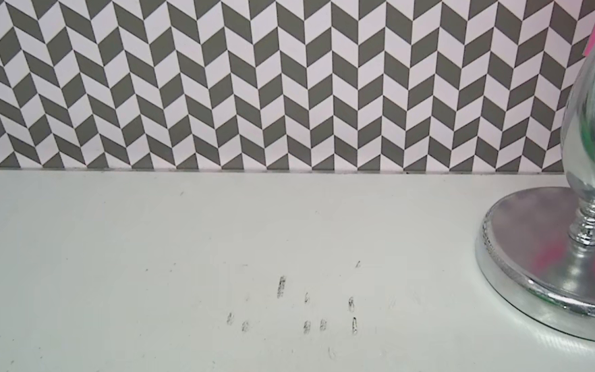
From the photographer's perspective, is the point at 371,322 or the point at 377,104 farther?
the point at 377,104

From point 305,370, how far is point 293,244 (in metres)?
0.117

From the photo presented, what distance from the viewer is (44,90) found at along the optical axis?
0.464 m

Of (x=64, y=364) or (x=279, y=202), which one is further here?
(x=279, y=202)

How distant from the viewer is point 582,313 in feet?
0.859

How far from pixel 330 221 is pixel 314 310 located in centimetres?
10.3

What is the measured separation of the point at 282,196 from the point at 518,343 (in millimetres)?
228

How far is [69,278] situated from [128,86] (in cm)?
18.9

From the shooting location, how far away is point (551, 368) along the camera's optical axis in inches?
9.88

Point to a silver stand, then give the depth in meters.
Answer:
[589,266], 0.289 meters

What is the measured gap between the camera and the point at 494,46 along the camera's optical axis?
39.7 cm

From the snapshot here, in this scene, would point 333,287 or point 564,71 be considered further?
point 564,71

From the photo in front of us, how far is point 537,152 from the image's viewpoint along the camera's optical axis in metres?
0.432

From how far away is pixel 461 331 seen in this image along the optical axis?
27.8 centimetres

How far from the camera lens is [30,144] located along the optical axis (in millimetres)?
494

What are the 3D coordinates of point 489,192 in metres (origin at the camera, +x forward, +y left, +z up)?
(0.417, -0.184, -0.007)

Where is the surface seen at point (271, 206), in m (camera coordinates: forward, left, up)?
(0.408, 0.020, -0.019)

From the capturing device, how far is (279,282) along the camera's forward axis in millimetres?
327
